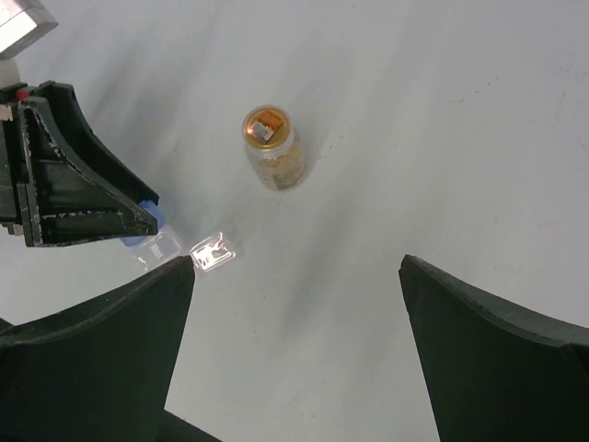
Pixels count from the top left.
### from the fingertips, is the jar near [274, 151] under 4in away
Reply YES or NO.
NO.

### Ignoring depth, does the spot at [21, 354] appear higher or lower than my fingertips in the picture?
Lower.

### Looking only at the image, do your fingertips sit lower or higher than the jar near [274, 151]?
Lower.

